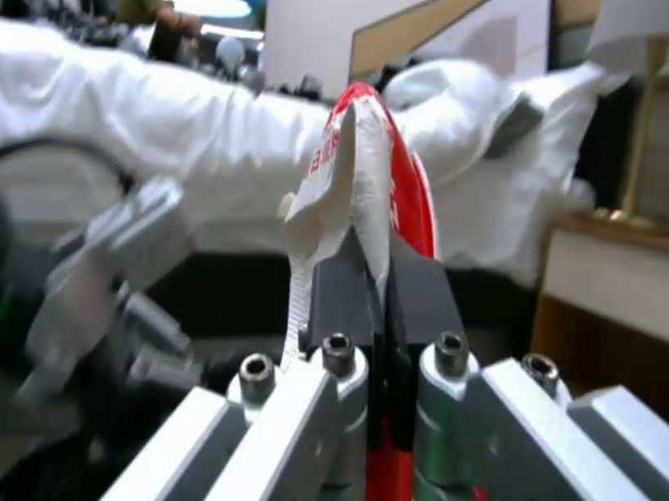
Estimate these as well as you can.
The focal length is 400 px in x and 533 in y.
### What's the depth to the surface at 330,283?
around 12.1 cm

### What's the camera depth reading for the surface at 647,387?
around 106.7 cm

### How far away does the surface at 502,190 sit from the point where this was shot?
around 101.3 cm

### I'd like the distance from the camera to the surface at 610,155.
around 118.4 cm

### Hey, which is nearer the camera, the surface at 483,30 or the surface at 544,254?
the surface at 544,254

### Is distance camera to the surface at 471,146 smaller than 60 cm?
no

